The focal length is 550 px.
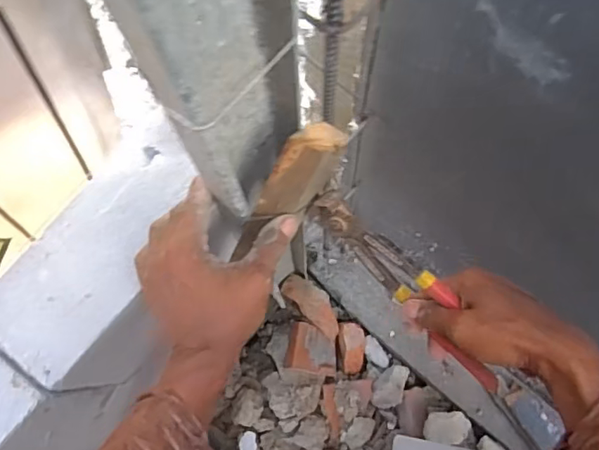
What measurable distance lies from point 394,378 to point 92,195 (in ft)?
2.808

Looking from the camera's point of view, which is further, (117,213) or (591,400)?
(117,213)

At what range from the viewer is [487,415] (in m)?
1.113

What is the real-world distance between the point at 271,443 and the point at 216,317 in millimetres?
852

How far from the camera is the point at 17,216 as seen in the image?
24.90 inches

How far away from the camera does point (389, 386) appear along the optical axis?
1.177 m

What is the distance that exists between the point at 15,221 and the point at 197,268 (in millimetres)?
343

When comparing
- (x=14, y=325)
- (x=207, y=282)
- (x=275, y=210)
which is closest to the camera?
(x=207, y=282)

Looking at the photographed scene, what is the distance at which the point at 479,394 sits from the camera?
1.108 metres

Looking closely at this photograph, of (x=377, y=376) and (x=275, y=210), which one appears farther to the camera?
(x=377, y=376)

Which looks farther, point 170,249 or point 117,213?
point 117,213

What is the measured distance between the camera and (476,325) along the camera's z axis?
1.289 ft

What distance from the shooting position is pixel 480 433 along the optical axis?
1.139 meters

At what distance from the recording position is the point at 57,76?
0.475m

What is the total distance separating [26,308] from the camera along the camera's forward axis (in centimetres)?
48.3

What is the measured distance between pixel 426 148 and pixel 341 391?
0.609 metres

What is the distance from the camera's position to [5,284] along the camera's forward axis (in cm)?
49.0

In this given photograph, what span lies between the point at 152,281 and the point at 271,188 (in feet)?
0.377

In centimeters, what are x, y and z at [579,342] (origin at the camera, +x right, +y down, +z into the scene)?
(18.9, 8.0, 36.2)

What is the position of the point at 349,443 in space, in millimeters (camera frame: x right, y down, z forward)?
(109, 474, 1140)

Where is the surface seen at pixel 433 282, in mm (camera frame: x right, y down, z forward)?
(107, 47, 436)

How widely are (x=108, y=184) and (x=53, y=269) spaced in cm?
8.9

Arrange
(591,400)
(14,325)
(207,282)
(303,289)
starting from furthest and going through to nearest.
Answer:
1. (303,289)
2. (14,325)
3. (207,282)
4. (591,400)
